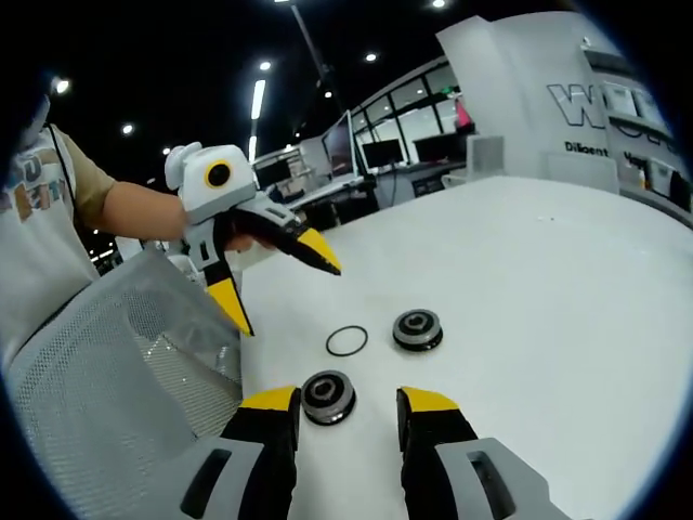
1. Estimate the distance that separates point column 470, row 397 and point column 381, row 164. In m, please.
2.647 m
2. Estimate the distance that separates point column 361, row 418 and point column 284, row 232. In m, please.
0.167 m
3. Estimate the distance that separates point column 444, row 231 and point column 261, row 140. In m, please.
4.753 m
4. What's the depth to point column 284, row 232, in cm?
19.9 cm
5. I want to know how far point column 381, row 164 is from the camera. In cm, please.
238.4 cm
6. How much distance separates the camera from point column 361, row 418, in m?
0.142 m
